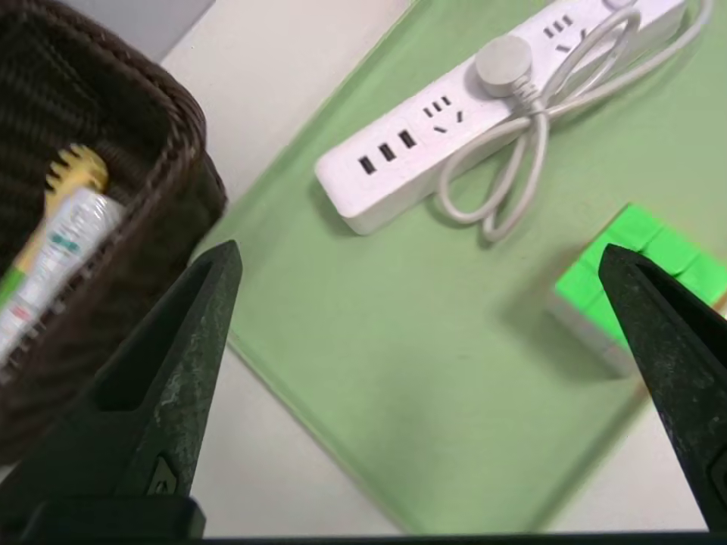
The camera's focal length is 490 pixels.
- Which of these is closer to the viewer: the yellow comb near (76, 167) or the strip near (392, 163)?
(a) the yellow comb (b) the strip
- b
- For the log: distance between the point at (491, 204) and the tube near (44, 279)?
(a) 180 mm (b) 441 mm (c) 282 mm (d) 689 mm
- c
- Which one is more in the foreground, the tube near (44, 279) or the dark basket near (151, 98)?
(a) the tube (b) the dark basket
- b
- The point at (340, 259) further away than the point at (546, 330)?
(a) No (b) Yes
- b
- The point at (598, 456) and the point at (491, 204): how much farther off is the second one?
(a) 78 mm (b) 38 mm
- b
